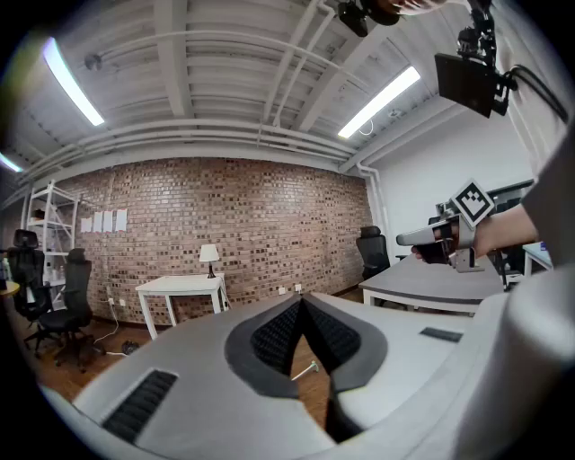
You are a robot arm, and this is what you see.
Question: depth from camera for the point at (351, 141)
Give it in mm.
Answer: Its depth is about 2288mm.

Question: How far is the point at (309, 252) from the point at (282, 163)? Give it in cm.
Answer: 146.5cm

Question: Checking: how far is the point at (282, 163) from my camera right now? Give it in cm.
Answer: Around 204.1cm.

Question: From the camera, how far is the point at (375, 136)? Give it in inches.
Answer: That's 79.9in.

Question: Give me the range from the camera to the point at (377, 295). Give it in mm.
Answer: Somewhere near 672mm.

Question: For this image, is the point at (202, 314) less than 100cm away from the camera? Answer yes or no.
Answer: no

